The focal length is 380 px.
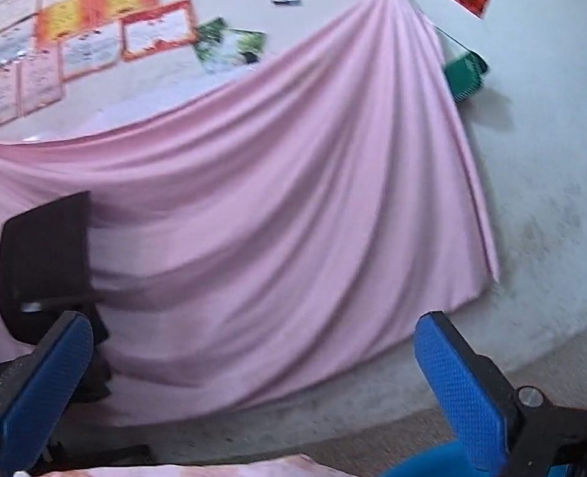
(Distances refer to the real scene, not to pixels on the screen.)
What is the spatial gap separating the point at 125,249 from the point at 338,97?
80.8 centimetres

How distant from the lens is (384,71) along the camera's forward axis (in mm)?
1111

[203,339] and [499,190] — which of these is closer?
[203,339]

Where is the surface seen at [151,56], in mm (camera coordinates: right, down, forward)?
(-476, -624, 1109)

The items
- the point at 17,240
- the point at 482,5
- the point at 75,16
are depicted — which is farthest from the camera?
the point at 482,5

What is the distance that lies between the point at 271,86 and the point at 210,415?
3.403ft

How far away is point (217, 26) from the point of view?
1126 millimetres

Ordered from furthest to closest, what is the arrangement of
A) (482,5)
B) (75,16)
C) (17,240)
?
(482,5) > (75,16) > (17,240)

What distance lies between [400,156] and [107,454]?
1.357 metres

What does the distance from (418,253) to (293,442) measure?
2.441 ft

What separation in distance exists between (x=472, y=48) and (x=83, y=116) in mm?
1470

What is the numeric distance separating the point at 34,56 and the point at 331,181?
1.231 metres

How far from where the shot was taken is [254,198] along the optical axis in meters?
1.078

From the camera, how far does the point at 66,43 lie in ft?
3.544

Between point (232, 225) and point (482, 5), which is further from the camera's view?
point (482, 5)

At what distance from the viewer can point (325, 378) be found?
109.4 cm

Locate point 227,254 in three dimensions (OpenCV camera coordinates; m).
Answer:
(-0.189, 0.048, 1.063)

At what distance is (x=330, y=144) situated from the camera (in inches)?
43.31

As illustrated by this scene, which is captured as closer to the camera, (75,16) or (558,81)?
(75,16)

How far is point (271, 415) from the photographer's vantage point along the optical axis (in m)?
1.139

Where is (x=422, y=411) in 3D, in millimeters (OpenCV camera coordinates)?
(469, 612, 1170)

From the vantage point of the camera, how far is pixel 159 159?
3.437 ft

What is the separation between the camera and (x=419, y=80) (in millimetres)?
1106
